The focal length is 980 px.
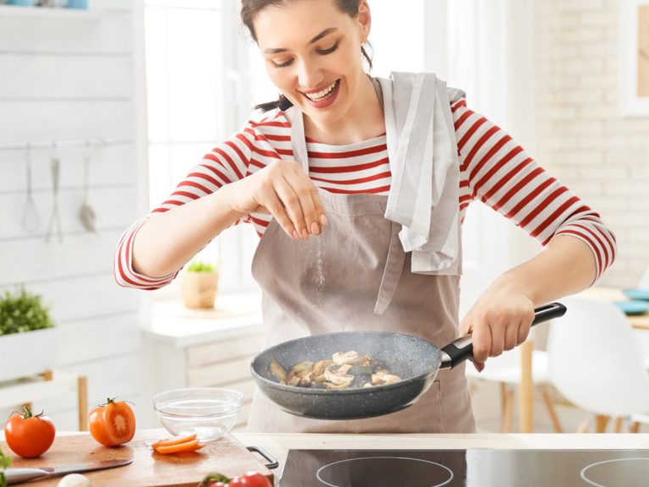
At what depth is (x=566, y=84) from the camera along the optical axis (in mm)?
4882

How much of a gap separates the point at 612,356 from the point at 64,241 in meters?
1.93

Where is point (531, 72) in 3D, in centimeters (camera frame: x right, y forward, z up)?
(102, 485, 84)

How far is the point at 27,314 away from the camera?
279 cm

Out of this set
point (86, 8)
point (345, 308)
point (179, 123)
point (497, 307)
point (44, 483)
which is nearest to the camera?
point (44, 483)

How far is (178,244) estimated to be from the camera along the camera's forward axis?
1562 mm

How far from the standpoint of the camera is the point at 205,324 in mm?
3409

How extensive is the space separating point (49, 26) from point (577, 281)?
2.02 metres

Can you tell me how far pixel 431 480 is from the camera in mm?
1343

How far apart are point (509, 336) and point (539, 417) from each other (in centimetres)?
371

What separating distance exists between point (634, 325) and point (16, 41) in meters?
2.29

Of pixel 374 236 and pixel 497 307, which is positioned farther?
pixel 374 236

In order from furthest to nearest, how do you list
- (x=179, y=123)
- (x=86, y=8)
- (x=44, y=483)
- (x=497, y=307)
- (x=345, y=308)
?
(x=179, y=123) → (x=86, y=8) → (x=345, y=308) → (x=497, y=307) → (x=44, y=483)

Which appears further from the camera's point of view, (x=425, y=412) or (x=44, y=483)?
(x=425, y=412)

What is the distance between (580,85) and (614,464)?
368 cm

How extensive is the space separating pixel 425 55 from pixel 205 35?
103 cm

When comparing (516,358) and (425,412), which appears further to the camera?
(516,358)

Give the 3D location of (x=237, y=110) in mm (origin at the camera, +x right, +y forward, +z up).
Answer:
(-343, 3850, 527)

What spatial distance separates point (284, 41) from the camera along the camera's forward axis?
5.02ft

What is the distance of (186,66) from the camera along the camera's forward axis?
374cm

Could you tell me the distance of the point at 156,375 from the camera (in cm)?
342

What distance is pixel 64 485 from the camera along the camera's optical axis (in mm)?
1190

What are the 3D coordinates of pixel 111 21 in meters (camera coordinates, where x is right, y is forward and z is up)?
(-0.70, 3.20, 0.73)
